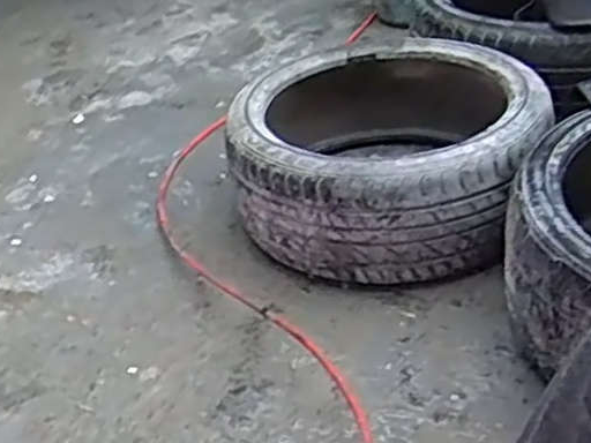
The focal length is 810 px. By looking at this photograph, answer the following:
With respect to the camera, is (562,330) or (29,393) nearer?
(562,330)

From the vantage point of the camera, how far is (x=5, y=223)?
1.757 meters

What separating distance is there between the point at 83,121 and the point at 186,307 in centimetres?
90.3

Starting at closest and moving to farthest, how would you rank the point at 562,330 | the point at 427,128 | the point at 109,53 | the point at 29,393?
the point at 562,330, the point at 29,393, the point at 427,128, the point at 109,53

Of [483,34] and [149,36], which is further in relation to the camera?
[149,36]

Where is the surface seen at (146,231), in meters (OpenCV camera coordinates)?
(-0.302, 0.020, 1.648)

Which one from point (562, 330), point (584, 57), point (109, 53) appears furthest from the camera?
point (109, 53)

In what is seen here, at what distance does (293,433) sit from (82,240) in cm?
70.8

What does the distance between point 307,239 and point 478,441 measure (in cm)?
44.5

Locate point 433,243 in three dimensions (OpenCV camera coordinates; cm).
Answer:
(22.5, 3.7, 132.8)

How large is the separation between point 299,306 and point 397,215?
0.798 ft

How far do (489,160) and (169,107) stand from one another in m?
1.116

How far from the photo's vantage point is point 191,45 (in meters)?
2.518

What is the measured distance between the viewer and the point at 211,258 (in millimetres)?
1505

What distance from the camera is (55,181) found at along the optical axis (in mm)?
1880

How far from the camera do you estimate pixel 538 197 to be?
3.712ft

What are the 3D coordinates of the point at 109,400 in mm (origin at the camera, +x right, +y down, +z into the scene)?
(-286, 276, 1251)

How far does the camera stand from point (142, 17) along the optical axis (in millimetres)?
2815

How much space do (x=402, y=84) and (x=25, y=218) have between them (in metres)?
0.863

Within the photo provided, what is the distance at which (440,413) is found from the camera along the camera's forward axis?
3.790 ft

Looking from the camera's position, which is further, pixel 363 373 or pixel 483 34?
pixel 483 34

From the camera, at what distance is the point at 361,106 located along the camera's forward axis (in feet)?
5.874

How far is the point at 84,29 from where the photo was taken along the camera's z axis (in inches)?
108.56
